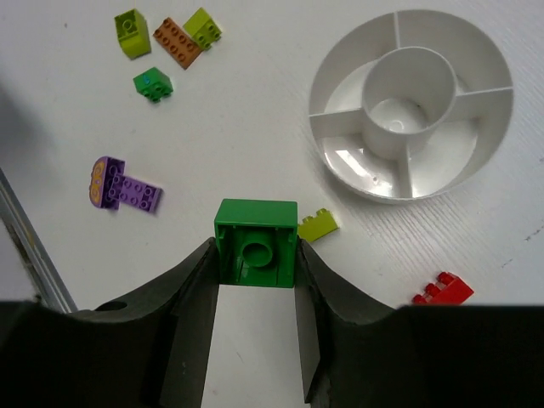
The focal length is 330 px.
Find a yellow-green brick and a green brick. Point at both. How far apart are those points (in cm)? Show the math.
Yellow-green brick: at (133, 36), depth ~ 40.9 cm
Green brick: at (256, 229), depth ~ 13.4 cm
Gap in the image plane ~ 27.8 cm
Depth gap = 40.9 - 13.4 = 27.5 cm
Total distance = sqrt(gap in the image plane**2 + depth gap**2) = sqrt(27.8**2 + 27.5**2) = 39.1 cm
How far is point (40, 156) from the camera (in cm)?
46.4
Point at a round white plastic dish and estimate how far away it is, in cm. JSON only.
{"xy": [412, 93], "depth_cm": 29.1}
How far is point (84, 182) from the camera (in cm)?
44.1
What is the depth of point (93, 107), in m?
0.445
